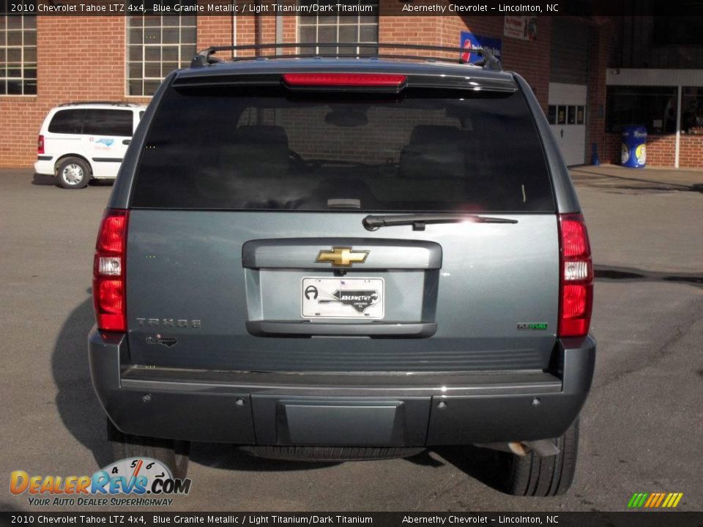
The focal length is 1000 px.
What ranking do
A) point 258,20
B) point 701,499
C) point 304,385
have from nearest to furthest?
point 304,385 < point 701,499 < point 258,20

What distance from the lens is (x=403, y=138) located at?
391 centimetres

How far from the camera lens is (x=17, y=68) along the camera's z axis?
27594 mm

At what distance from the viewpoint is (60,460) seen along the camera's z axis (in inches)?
193

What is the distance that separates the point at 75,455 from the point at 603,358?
3.89 metres

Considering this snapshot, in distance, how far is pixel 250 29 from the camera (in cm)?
2520

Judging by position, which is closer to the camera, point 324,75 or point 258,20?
point 324,75

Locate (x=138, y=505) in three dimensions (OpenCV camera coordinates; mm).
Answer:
(-928, 1055, 4363)

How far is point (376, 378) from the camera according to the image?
12.2 ft

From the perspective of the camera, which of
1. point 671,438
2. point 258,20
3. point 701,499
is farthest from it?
point 258,20

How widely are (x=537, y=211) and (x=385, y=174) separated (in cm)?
59

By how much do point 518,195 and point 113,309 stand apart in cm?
158

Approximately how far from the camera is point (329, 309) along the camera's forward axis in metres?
3.71

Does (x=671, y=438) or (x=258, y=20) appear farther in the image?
(x=258, y=20)

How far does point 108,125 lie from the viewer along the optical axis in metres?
21.0

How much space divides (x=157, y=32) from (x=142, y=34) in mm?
499

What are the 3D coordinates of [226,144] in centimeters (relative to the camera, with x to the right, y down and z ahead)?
(-48, -46, 385)

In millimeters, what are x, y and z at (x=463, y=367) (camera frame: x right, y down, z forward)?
(419, 388, 3750)

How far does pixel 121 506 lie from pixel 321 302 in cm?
143

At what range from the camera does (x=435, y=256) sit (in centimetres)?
367

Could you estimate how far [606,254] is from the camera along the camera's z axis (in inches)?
492

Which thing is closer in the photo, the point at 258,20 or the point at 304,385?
the point at 304,385

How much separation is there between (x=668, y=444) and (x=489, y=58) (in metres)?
2.28
